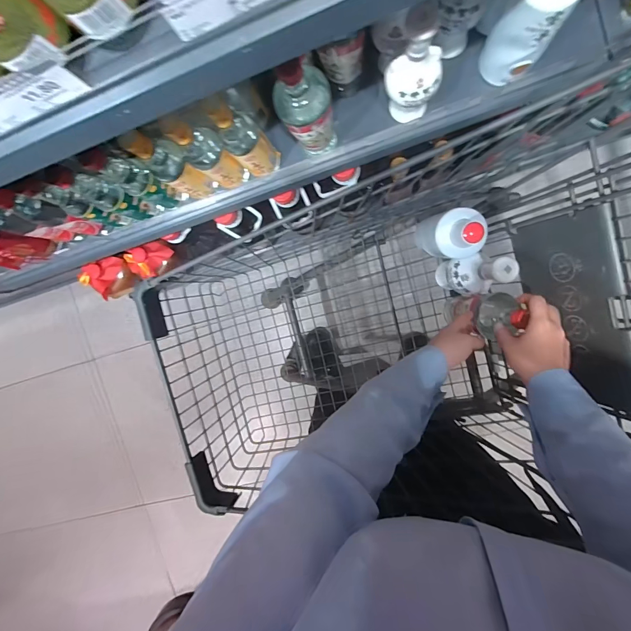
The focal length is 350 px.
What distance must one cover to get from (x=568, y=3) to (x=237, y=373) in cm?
73.1

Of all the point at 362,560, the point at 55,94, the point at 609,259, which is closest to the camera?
the point at 362,560

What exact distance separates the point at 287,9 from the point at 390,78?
262 millimetres

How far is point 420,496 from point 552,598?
30.1 cm

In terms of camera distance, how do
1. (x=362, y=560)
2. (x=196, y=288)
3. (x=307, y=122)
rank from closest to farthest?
1. (x=362, y=560)
2. (x=307, y=122)
3. (x=196, y=288)

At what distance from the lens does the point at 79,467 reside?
1.931m

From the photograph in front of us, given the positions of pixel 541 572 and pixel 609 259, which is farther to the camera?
pixel 609 259

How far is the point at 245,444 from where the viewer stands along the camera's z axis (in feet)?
2.356

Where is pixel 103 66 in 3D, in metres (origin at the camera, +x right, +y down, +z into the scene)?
(-0.181, -0.214, 0.302)

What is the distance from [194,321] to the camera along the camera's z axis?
628 millimetres

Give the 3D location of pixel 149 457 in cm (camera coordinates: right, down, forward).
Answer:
(-66.9, 57.2, 141.6)

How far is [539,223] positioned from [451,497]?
39.0 cm

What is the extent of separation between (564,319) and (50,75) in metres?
0.619

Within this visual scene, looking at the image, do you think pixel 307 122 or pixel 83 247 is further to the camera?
pixel 83 247

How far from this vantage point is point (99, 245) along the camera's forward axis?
692 mm

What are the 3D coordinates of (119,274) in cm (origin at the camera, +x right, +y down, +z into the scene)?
(-53.1, -11.2, 95.5)

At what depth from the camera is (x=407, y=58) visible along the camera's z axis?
45.6cm

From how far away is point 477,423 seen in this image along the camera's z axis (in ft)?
2.135

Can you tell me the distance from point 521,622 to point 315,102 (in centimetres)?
53.5

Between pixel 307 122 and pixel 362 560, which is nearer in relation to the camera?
pixel 362 560

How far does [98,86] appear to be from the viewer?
0.997 feet

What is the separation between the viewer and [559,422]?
0.384 meters

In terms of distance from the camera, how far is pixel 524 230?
1.676 ft
